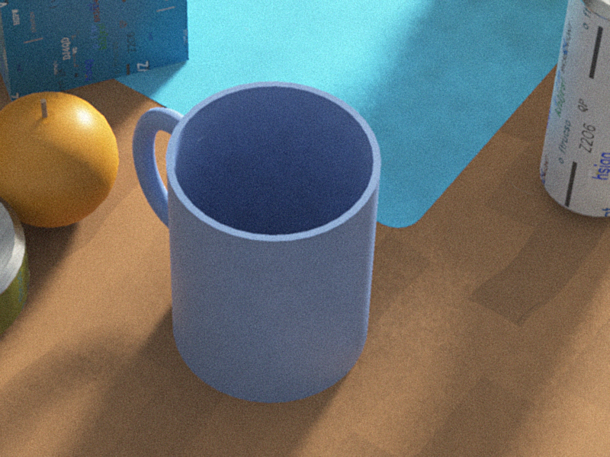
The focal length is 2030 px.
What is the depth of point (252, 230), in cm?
92.8
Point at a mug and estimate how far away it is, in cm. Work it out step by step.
Position in the image: (265, 286)
Edges: (240, 84), (311, 394)
Size in pixels = √((311 − 240)² + (394 − 84)²) = 318 px
Physical size ≈ 14.1 cm
Distance = focal length × physical size ÷ size in pixels = 2030 × 14.1 ÷ 318 = 90.0 cm
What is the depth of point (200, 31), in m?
1.03
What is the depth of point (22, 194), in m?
0.91
